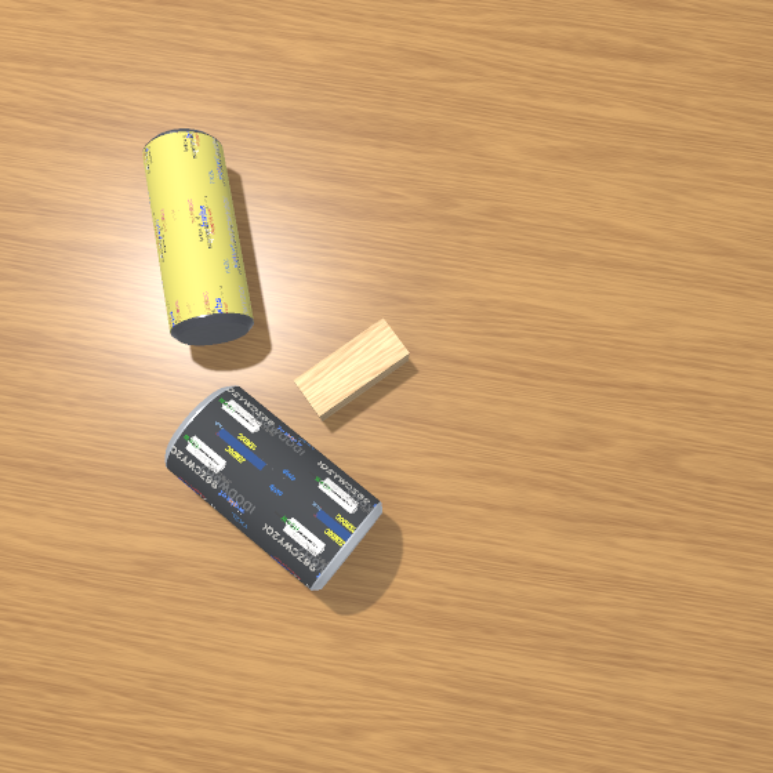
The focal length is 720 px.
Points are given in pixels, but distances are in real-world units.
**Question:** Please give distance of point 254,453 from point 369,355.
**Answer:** approximately 10 cm

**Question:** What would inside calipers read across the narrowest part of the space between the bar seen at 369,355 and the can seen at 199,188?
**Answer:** approximately 4 cm

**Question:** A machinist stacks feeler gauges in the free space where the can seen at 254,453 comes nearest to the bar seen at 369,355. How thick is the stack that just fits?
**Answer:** approximately 2 cm

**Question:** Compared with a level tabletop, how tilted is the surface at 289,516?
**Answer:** approximately 11 degrees

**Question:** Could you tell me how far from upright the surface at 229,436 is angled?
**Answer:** approximately 78 degrees

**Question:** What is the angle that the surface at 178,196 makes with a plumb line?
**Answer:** approximately 84 degrees

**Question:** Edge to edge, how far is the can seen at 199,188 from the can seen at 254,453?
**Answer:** approximately 4 cm

